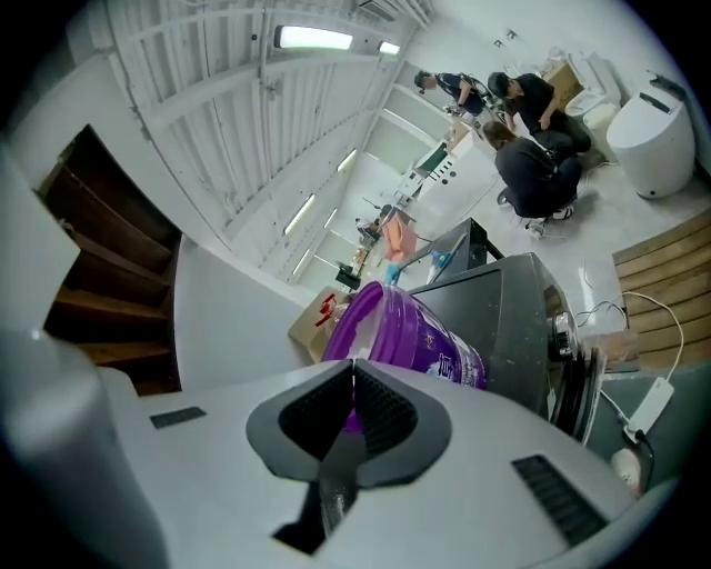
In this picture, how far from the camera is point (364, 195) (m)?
Approx. 5.24 m

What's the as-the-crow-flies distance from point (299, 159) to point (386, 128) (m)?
Approx. 3.20 m

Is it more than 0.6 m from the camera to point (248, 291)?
Yes

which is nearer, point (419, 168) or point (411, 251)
Point (411, 251)

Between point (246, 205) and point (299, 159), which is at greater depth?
Point (299, 159)

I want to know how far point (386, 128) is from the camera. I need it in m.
Approx. 3.89 m

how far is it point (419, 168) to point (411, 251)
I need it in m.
Approx. 3.73 m

